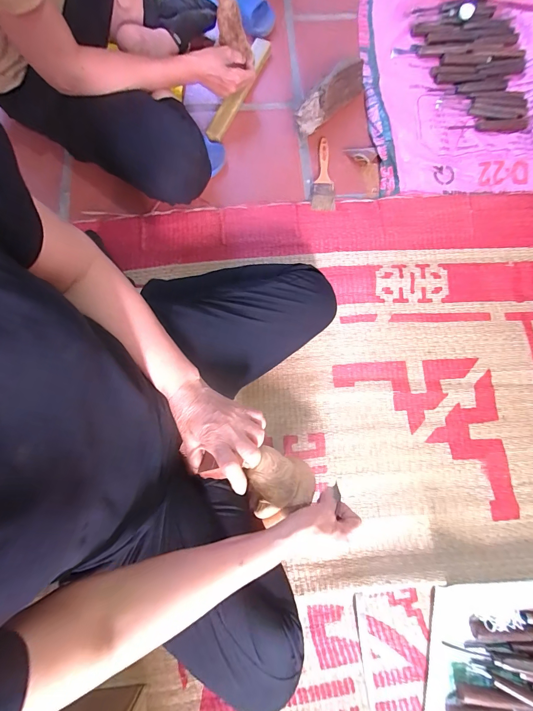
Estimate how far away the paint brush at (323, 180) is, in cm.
68.7
